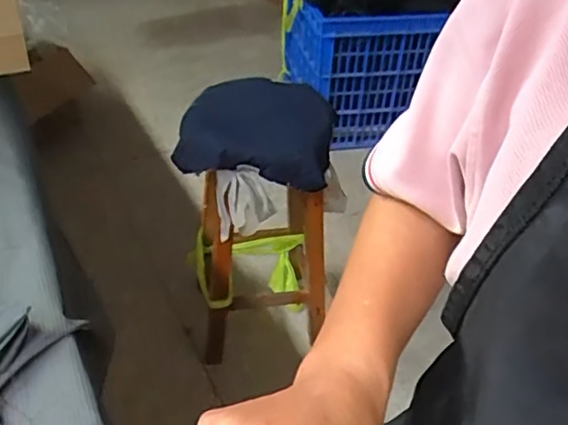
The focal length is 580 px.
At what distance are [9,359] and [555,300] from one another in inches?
14.67

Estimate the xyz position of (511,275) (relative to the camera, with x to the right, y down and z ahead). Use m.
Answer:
(0.088, 0.025, 0.228)

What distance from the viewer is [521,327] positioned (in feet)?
0.750

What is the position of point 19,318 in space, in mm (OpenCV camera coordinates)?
(-198, 79, 427)

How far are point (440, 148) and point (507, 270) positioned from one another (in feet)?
0.394

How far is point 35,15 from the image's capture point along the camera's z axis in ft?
7.478

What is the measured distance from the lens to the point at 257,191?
1.048m

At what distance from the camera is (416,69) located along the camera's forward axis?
1.974m

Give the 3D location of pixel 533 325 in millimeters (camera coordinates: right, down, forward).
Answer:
(95, 43, 224)

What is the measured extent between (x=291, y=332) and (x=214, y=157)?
68.6 centimetres

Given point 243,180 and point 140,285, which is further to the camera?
point 140,285

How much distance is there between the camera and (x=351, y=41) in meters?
1.826

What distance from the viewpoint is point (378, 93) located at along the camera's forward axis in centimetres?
201.5

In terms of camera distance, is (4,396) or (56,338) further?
(56,338)

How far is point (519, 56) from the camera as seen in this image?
0.256 meters

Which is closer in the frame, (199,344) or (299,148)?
(299,148)

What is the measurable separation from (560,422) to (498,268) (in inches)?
2.37

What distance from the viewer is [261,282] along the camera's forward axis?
1525 mm

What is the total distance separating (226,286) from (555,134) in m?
1.113

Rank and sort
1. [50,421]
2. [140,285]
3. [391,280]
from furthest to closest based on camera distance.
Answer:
[140,285] → [50,421] → [391,280]

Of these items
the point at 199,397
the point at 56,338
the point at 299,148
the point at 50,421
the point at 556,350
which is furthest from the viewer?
the point at 199,397

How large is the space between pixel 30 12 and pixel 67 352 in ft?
7.216

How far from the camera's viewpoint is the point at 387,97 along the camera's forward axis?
2.030 m
